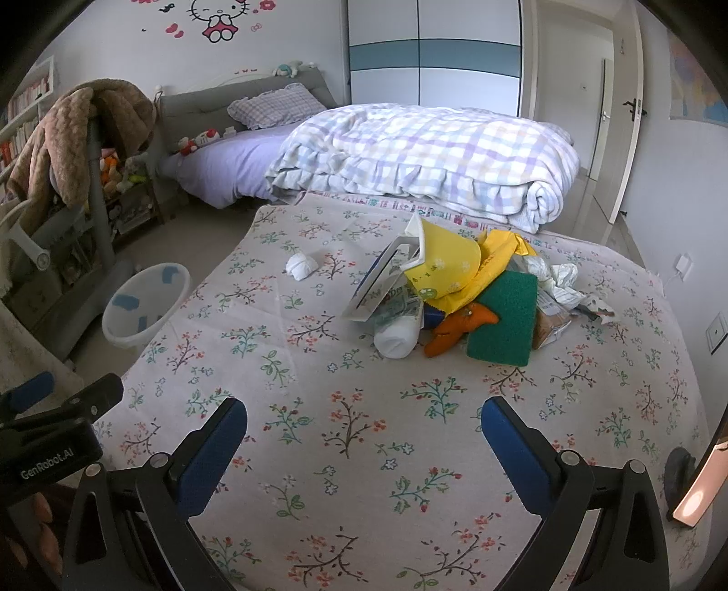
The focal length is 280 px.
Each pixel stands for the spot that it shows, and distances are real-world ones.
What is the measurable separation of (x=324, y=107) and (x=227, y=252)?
1516mm

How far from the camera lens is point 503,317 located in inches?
8.94

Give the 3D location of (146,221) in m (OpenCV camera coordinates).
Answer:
(-1.388, -0.620, 1.288)

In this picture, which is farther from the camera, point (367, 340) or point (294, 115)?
point (294, 115)

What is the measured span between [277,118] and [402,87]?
134.5cm

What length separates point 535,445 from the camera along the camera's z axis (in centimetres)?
7.1

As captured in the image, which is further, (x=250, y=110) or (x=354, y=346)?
(x=250, y=110)

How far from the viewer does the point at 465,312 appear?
0.769 feet

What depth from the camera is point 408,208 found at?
479mm

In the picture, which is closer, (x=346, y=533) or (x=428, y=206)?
(x=346, y=533)

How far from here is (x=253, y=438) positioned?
203 mm

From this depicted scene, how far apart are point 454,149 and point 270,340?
41.5cm

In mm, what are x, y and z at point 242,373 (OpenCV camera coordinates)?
(-119, 52, 250)

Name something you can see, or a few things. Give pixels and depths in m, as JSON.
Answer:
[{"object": "white bottle", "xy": [396, 334], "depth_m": 0.244}, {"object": "plaid quilt", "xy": [423, 159], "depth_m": 0.426}, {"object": "floral tablecloth", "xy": [346, 409], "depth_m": 0.225}, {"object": "white paper wad", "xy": [300, 265], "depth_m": 0.345}]

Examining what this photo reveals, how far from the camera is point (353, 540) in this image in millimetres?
149

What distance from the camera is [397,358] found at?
0.856 ft

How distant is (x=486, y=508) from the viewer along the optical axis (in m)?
0.16

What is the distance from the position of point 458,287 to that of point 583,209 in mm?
2571
